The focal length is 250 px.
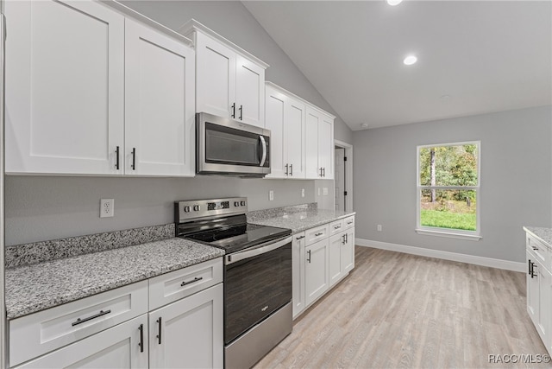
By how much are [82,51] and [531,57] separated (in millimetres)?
4182

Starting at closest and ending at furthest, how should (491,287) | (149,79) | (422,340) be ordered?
(149,79) < (422,340) < (491,287)

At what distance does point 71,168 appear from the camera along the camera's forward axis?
1.24m

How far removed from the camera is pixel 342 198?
5.26 meters

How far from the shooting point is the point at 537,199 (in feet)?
11.6

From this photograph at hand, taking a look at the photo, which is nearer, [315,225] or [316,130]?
[315,225]

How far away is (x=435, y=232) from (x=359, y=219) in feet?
4.47

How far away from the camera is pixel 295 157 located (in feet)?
9.62

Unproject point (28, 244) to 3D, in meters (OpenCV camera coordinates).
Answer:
(-1.34, 0.32, 1.33)

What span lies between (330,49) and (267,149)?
70.8 inches

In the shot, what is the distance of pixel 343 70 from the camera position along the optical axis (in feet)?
11.4

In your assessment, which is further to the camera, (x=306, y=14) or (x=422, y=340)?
(x=306, y=14)

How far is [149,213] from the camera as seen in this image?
1.86 m

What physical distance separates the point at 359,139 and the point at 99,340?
5113 millimetres

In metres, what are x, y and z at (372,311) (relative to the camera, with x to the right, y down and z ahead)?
(1.02, 1.34, 2.60)

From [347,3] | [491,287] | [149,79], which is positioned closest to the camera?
[149,79]

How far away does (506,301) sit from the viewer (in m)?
2.81

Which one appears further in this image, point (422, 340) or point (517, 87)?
point (517, 87)

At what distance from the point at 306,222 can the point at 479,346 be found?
69.3 inches

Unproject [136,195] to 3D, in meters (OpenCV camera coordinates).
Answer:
(-1.01, 0.08, 1.79)

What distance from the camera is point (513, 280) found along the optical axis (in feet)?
11.1

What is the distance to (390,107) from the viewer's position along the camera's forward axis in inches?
163

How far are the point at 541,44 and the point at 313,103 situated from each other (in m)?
2.56
